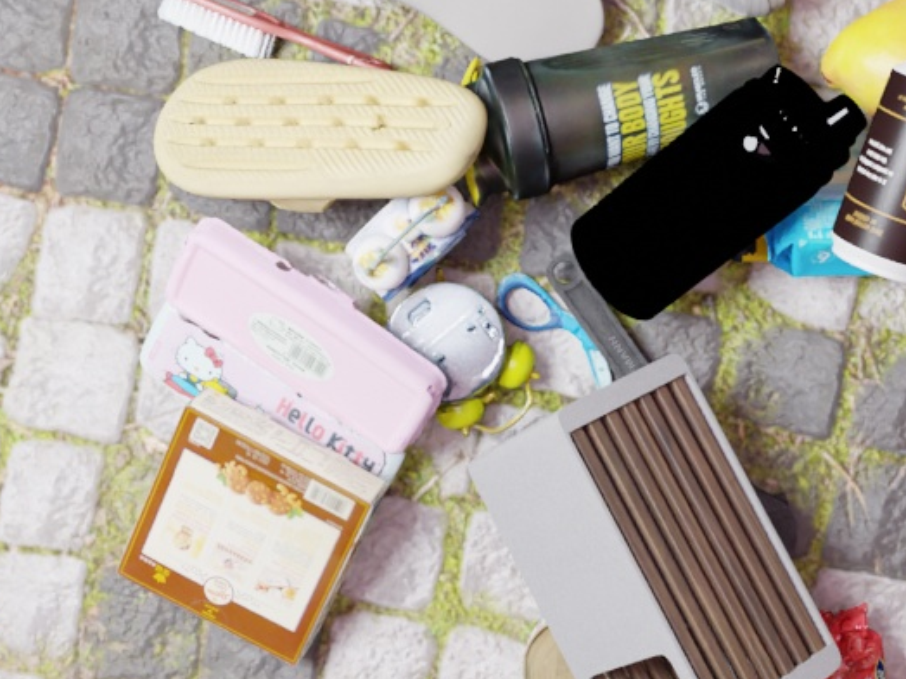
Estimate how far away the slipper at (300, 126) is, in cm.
106.8
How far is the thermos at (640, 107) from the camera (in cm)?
107.5
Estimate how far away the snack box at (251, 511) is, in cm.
108.4
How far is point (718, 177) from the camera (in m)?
1.00
